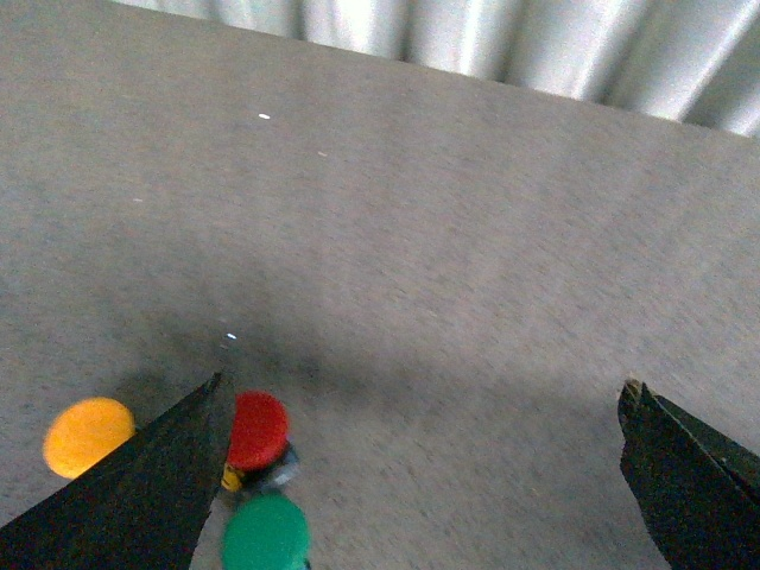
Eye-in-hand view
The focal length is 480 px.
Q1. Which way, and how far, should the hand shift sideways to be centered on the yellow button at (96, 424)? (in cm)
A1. left: 14 centimeters

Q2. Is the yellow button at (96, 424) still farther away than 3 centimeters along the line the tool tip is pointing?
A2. yep

